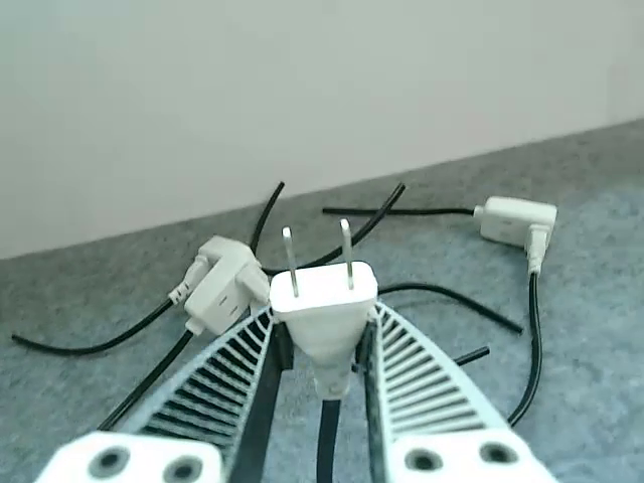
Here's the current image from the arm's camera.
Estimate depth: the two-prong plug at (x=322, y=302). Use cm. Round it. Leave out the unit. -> 11
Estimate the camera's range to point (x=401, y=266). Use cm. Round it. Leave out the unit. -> 34
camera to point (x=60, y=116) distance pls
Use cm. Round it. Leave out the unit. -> 36
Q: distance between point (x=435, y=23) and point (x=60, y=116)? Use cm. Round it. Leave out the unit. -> 32
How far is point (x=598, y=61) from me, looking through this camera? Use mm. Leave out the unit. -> 446
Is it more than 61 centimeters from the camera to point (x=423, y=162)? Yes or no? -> No.
